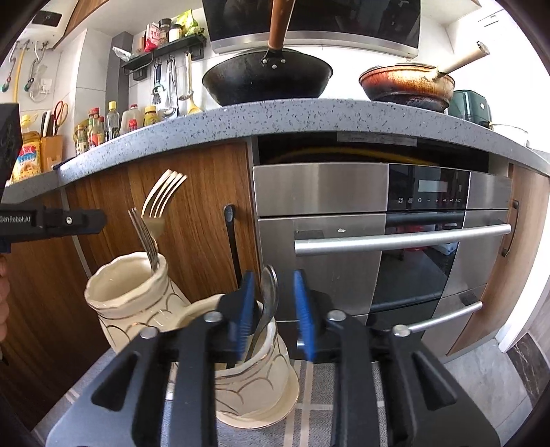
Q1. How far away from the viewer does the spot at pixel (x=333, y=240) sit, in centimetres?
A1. 27.4 centimetres

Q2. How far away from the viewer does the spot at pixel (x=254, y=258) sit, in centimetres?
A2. 33.6 centimetres

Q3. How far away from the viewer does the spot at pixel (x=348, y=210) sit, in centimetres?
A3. 29.8 centimetres

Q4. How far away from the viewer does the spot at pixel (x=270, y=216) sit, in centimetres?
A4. 31.3 centimetres

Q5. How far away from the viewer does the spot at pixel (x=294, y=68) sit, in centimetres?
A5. 36.6 centimetres

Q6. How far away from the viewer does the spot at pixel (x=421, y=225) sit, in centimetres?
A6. 29.5 centimetres

